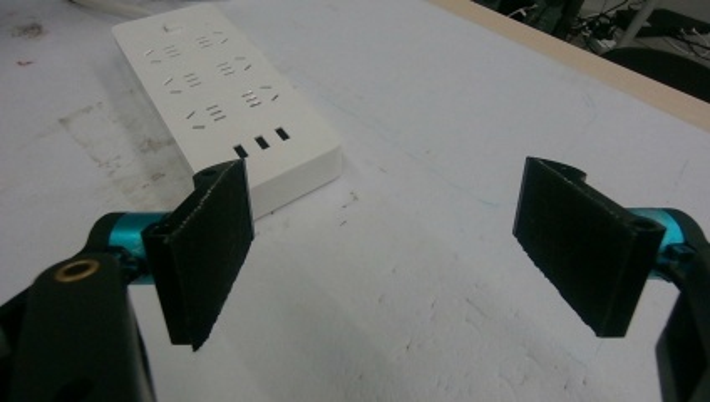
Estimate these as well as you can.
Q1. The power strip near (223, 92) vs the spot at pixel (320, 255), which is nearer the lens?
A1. The spot at pixel (320, 255) is closer to the camera.

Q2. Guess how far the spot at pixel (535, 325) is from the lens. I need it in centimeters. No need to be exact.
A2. Roughly 19 cm.

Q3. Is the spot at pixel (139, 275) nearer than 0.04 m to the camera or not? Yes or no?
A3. No.

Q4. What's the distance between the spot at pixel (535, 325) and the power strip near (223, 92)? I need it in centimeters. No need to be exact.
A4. About 24 cm, straight-line.

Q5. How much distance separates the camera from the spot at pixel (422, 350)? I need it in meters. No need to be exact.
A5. 0.18 m.

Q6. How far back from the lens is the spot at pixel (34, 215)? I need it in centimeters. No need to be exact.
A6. It's 22 cm away.

